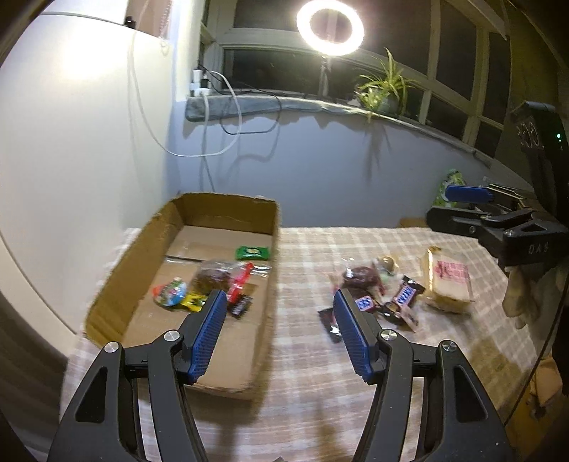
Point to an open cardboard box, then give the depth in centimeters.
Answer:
(145, 248), 24.6 centimeters

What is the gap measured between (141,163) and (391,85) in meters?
0.849

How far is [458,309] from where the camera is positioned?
23.8 cm

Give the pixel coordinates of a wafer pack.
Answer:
[448, 280]

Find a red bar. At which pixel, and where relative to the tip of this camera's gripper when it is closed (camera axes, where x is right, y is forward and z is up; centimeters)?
[240, 282], offset (-4.4, 10.4, -1.6)

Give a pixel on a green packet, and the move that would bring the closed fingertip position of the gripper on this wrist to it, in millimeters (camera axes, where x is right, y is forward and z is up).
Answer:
(253,252), offset (-37, 171, 13)

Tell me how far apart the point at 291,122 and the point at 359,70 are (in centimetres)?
102.4

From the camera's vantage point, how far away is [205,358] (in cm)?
7.7

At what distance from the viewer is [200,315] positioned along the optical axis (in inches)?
3.50

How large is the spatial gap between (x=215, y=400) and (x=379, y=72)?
1.769m

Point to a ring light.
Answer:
[329,28]

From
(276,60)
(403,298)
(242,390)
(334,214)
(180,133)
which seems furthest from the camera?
(276,60)

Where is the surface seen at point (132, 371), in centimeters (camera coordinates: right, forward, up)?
(-5.7, 5.7, -5.2)

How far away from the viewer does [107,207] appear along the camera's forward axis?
11.35 inches

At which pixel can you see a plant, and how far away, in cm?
[382,89], 58.0 cm

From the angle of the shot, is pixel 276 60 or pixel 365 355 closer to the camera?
pixel 365 355

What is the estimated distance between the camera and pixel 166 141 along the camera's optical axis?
54.3 centimetres

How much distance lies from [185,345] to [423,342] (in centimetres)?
28.2

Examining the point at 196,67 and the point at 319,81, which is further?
the point at 319,81

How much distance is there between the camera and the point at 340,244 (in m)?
0.357

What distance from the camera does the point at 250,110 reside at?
1.935ft

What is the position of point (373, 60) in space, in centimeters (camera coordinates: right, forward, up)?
(64.2, 104.7, 122.2)

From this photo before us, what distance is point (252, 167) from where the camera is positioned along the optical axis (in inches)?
28.20
